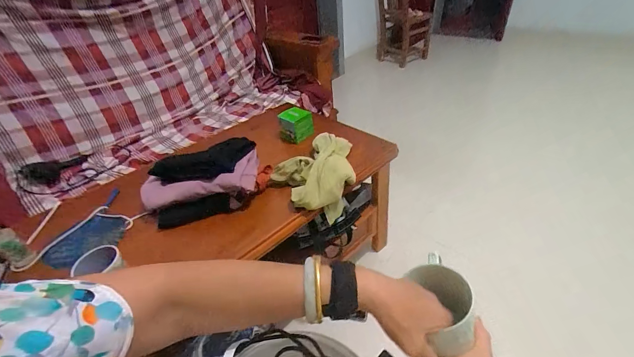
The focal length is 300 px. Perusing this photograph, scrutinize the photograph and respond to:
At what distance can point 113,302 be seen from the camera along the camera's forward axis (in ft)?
0.806

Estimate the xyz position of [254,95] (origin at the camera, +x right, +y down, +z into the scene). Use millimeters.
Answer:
(-354, -469, 1681)

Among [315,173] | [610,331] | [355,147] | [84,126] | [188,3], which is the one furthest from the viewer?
[610,331]

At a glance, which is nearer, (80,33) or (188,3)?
(80,33)

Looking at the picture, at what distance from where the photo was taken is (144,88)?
1481 millimetres

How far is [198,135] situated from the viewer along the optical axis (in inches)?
53.85

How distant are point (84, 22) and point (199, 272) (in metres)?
1.509

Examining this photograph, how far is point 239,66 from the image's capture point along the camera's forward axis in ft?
5.894

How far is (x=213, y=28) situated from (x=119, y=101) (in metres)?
0.576

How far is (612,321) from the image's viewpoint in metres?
1.629

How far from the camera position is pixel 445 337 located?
1.120 feet

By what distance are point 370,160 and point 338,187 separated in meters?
0.215

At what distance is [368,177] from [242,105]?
953mm

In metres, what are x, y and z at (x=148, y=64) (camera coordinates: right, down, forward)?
(-0.892, -0.603, 1.564)

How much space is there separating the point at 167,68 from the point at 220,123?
449 mm

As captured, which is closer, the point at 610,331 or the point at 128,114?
the point at 128,114

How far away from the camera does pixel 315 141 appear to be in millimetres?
996

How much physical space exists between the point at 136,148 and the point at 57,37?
0.515 meters

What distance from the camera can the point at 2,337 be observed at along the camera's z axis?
0.189 metres

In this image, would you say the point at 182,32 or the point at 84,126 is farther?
the point at 182,32

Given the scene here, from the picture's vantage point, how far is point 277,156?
1.148 metres

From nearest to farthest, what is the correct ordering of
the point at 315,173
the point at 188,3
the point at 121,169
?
the point at 315,173 < the point at 121,169 < the point at 188,3

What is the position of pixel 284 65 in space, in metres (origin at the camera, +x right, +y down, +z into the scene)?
(-0.183, -0.633, 1.662)
